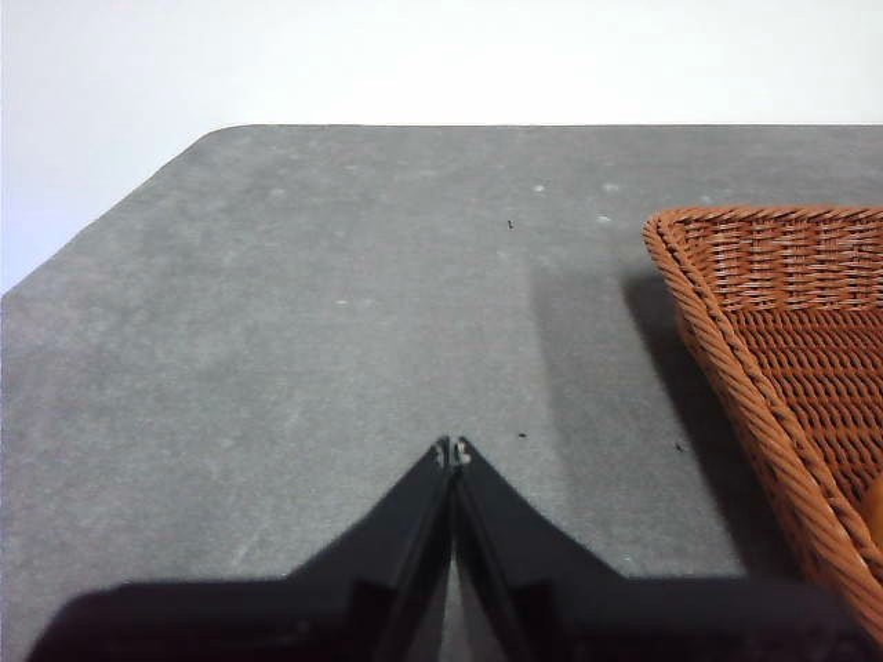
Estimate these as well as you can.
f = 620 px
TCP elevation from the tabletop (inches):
4.5
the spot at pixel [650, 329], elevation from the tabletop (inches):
0.0
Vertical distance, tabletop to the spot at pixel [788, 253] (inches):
1.5
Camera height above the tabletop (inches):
8.3
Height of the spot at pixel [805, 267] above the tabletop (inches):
1.3
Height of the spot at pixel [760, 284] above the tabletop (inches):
0.9
